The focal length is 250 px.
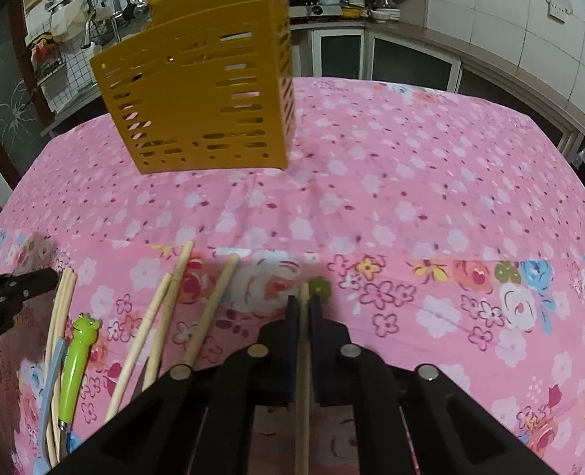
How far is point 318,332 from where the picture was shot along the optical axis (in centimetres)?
8.4

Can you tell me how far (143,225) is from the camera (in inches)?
6.66

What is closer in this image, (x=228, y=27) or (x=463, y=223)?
(x=228, y=27)

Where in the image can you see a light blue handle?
(53, 377)

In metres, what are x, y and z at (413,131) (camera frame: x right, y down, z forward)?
(0.121, -0.107, 0.216)

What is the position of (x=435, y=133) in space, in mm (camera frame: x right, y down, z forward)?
(147, -109, 215)

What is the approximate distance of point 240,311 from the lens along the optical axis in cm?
12.8

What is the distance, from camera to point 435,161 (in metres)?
0.187

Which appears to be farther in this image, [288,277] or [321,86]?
[321,86]

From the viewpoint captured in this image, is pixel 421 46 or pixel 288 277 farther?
pixel 421 46

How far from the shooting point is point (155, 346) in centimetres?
11.3

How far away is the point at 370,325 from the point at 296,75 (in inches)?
48.20

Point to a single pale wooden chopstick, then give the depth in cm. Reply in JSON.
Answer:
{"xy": [302, 397], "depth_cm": 9.9}

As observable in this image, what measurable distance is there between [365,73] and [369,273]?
1.326 metres

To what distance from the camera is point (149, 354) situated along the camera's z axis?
112 mm

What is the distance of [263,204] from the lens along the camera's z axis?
17.0 centimetres

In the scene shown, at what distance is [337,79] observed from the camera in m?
0.299

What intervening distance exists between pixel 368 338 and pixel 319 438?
0.056 metres

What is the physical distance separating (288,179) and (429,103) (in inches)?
9.22
